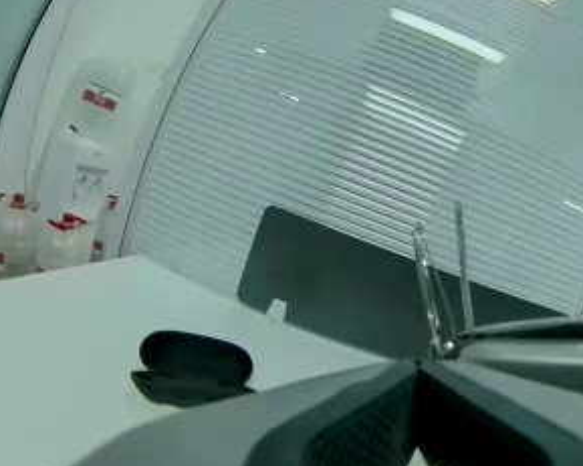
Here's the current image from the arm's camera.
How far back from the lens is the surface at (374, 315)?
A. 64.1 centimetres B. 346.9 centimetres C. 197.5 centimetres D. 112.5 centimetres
A
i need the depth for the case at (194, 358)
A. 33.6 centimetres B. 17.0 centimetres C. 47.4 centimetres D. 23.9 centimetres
C
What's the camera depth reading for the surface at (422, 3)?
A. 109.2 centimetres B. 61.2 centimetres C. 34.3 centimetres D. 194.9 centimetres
B
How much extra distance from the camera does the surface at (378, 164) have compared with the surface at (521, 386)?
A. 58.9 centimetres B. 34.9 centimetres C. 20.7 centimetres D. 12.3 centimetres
A
